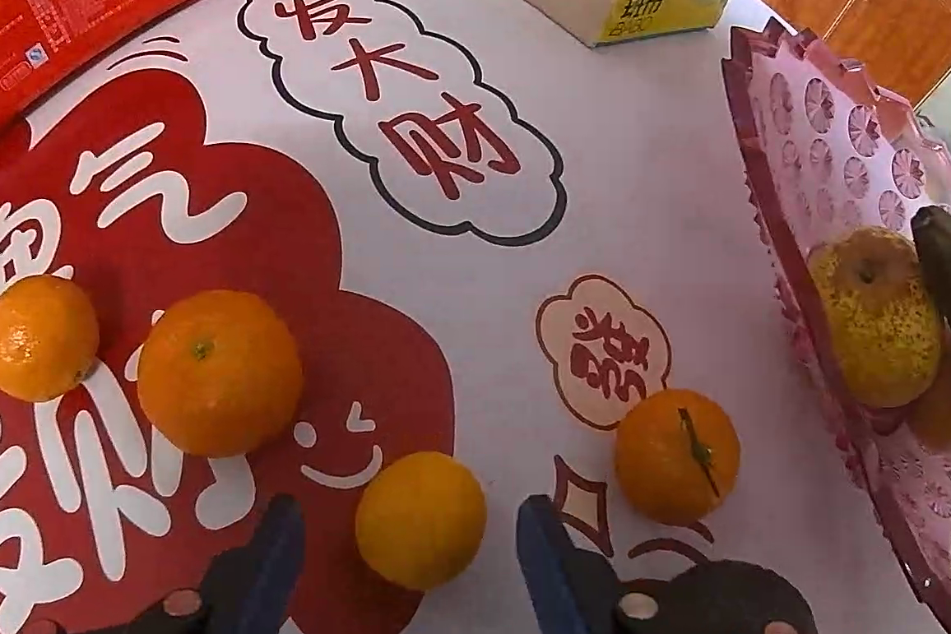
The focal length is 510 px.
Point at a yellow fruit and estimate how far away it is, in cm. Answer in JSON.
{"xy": [422, 514], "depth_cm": 11.6}
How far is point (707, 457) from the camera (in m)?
0.115
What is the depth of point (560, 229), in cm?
17.5
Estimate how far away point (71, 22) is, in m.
0.161
